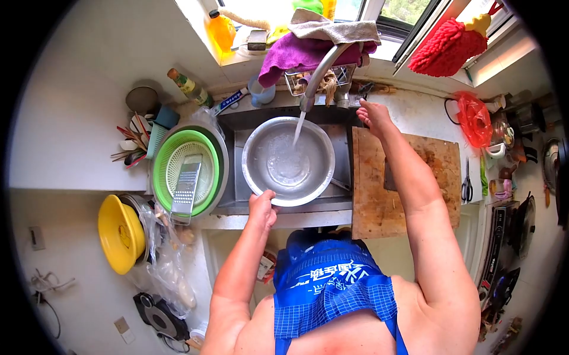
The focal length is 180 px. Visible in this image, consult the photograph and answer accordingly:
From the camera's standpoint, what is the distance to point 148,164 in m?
0.592

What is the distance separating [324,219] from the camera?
60.6cm

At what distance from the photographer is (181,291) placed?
0.571 meters

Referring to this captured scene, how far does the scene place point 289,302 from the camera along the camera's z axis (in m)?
0.263

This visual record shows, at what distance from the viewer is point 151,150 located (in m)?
0.547

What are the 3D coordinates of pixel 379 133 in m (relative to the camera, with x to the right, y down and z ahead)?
(0.229, -0.131, 0.406)

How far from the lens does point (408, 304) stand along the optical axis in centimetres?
17.9

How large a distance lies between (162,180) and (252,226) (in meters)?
0.439

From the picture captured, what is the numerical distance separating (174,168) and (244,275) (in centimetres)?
49.7

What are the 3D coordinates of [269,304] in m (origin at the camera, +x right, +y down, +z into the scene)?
(-0.033, 0.212, 0.275)

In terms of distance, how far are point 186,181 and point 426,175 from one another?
0.707m

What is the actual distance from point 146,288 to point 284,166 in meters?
0.840

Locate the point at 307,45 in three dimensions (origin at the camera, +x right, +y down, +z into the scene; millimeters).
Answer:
(46, -335, 344)

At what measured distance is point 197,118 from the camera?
571 millimetres

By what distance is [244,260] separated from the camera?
400 mm

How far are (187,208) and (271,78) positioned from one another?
47.6 cm

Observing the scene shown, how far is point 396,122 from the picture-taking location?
59.1 cm

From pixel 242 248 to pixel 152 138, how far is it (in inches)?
21.31
